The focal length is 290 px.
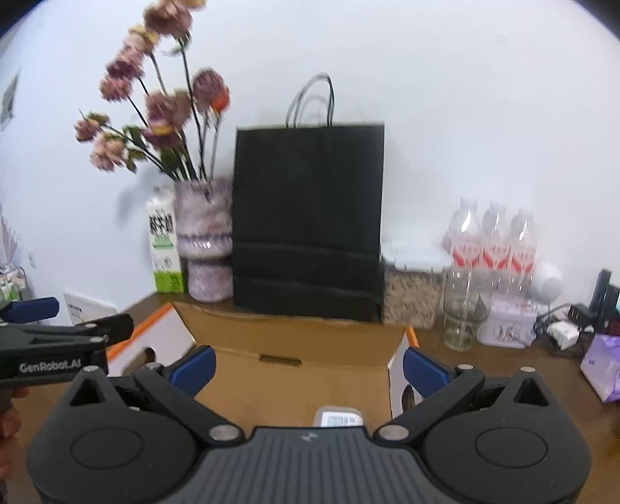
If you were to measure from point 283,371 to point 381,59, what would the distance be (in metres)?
0.573

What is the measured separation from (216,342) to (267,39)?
609mm

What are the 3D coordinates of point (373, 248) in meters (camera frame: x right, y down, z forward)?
(0.096, -0.049, 0.436)

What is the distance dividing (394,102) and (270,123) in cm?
24.8

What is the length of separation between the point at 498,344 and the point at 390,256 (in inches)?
9.79

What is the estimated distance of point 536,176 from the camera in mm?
417

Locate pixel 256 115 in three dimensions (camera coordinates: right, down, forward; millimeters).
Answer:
(-112, -339, 520)

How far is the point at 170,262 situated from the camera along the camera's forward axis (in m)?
0.580

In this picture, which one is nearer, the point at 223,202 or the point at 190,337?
the point at 190,337

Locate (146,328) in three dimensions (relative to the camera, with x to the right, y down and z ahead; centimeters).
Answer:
(-21.2, 6.2, 32.6)

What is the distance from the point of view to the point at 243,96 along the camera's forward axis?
51.0 cm

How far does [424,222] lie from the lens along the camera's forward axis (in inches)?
20.38

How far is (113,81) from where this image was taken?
34.6 centimetres

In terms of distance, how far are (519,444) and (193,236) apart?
54.3cm

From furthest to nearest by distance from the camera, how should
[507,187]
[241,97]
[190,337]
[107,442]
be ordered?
[241,97], [507,187], [190,337], [107,442]

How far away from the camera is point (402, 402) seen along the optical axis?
0.278 metres

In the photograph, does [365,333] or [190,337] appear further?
[190,337]

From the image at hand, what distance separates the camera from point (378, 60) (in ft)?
1.391

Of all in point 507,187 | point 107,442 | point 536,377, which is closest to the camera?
point 107,442

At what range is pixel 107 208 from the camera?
71.3 cm

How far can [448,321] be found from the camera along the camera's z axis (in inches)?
17.07

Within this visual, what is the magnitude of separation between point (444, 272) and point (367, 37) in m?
0.476

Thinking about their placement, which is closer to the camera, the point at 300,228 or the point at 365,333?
the point at 365,333
